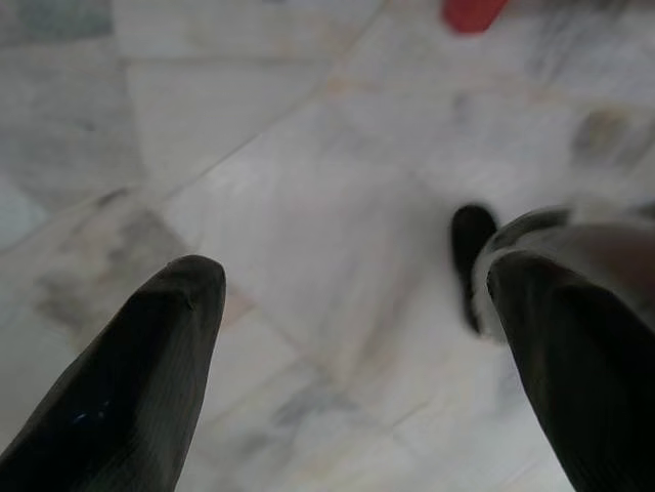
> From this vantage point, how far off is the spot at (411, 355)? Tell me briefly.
That's 25.6 inches.
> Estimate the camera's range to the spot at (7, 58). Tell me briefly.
29.8 inches.
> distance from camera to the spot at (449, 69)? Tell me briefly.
Somewhere near 23.3 inches.
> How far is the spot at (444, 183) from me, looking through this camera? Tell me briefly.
Estimated at 24.2 inches.
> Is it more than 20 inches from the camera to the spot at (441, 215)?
Yes
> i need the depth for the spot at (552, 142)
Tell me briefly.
The spot at (552, 142) sits about 23.1 inches away.
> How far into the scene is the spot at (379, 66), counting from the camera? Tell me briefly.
Its depth is about 23.8 inches.
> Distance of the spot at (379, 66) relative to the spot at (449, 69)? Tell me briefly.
Around 3.9 inches, point to point.
